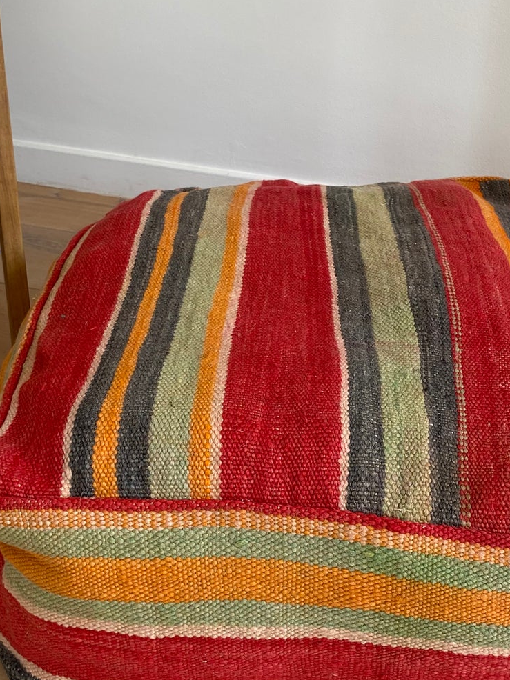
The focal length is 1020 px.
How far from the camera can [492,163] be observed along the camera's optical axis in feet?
5.78

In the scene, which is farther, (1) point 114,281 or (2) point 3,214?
(2) point 3,214

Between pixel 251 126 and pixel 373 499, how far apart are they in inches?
45.4

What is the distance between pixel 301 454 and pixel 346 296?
24 cm

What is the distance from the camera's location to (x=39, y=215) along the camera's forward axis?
1.95 meters

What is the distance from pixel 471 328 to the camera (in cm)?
100

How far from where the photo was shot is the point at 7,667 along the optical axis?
39.1 inches

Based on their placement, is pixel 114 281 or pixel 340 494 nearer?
pixel 340 494

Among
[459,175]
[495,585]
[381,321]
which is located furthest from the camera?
[459,175]

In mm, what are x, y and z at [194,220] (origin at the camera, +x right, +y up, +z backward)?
(-72, 144, -1222)

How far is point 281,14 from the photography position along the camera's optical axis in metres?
1.76

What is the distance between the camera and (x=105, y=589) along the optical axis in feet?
2.92

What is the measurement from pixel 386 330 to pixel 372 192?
35 cm

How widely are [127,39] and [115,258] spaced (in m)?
0.88

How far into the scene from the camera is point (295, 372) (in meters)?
0.94

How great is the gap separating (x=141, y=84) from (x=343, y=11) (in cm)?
42

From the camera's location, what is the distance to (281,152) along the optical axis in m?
1.88

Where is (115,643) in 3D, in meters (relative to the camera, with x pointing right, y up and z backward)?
(-0.12, -0.27, -0.92)

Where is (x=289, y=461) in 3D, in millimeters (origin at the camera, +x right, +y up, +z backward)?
(30, -103, -871)

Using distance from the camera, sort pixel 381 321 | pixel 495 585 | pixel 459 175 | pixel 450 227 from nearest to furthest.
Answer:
1. pixel 495 585
2. pixel 381 321
3. pixel 450 227
4. pixel 459 175

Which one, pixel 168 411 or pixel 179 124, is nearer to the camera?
pixel 168 411

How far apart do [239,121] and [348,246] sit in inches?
31.2

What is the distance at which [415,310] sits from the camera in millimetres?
1027
